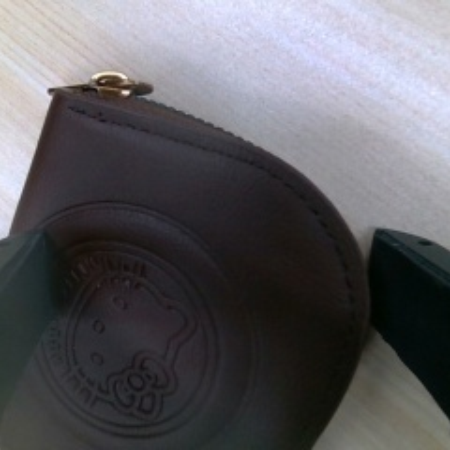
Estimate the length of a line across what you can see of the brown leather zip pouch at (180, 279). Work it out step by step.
Actual size: about 6.1 cm
Endpoints: (54, 270), (366, 293)
Apparent size = sqrt((366 - 54)^2 + (293 - 270)^2) = 313 px
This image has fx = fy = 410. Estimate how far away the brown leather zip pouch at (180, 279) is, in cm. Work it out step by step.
Distance from the camera = focal length * actual size / apparent size = 410 * 6.1 / 313 = 8.0 cm
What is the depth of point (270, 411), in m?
0.084
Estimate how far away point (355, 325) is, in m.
0.076
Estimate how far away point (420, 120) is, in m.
0.089
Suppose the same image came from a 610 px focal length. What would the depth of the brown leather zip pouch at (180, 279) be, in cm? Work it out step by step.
Distance from the camera = focal length * actual size / apparent size = 610 * 6.1 / 313 = 11.9 cm
